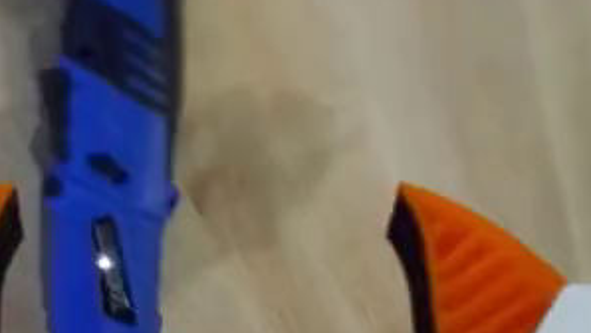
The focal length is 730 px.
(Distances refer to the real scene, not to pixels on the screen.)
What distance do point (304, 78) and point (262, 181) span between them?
1.96 inches

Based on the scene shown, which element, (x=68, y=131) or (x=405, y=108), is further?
(x=405, y=108)

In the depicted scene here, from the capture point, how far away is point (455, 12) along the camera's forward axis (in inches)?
13.40

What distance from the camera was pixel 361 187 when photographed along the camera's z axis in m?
0.35

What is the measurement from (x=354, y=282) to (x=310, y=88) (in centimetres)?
10.8

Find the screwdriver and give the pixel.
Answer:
(108, 205)

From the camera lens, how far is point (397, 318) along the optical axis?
0.39 m

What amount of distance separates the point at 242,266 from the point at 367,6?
130 mm

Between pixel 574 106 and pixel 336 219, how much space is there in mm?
136

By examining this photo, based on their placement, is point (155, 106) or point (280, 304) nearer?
point (155, 106)

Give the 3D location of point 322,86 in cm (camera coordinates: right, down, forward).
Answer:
(1.1, -3.5, 32.6)

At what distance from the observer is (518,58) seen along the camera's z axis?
36.4cm

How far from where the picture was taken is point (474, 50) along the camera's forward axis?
352 mm

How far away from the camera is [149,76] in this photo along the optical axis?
0.24m

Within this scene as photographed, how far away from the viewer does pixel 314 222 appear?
35.0cm

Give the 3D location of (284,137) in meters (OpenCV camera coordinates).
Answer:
(-0.005, -0.013, 0.327)

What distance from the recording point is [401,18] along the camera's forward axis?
1.082 ft
